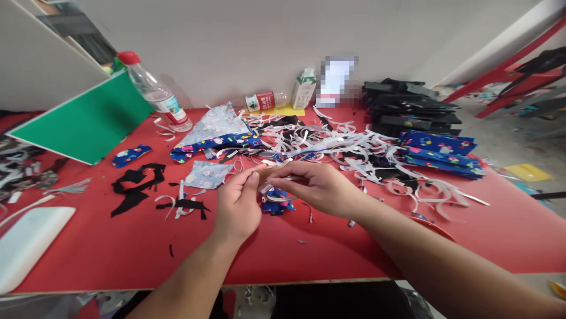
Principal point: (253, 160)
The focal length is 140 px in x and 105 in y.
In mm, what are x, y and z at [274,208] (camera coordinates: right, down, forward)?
(39, 117, 253)

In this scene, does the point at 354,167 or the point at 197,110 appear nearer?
the point at 354,167

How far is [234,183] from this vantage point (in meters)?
0.197

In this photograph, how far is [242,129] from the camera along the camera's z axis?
389 mm

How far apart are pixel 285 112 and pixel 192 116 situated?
346 mm

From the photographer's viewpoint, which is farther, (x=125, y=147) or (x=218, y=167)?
(x=125, y=147)

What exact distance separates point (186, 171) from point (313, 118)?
41.7cm

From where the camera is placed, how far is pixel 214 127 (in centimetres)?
37.5

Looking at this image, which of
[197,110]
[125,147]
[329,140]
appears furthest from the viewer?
[197,110]

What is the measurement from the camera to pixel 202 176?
313 millimetres

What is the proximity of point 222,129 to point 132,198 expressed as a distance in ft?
0.961

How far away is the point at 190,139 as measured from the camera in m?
0.365

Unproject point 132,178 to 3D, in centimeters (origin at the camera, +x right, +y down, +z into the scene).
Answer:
(-28.3, 5.6, 32.4)

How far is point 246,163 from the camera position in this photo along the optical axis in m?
0.333

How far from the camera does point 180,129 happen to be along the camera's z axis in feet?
1.390

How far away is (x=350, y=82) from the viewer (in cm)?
41.2

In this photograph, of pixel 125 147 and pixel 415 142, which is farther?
pixel 125 147

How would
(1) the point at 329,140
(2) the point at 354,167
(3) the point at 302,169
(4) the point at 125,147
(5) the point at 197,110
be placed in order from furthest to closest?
(5) the point at 197,110 > (4) the point at 125,147 > (1) the point at 329,140 > (2) the point at 354,167 > (3) the point at 302,169

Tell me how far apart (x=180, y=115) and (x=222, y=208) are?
13.80 inches

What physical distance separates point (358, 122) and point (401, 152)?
16.0 cm

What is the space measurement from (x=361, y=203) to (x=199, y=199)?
0.268 metres

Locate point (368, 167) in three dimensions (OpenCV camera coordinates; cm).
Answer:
(25.5, 2.1, 30.3)

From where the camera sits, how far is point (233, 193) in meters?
0.185
